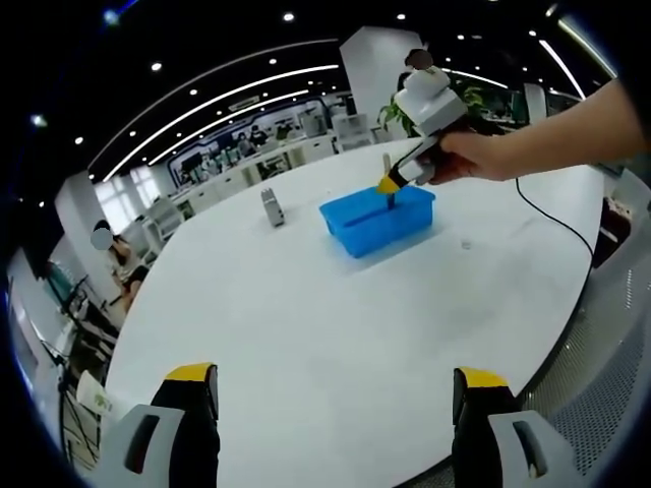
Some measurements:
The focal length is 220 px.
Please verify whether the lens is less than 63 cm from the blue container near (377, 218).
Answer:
yes
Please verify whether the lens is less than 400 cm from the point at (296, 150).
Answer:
yes
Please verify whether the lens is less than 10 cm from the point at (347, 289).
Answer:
no
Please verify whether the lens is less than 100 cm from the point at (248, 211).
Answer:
yes
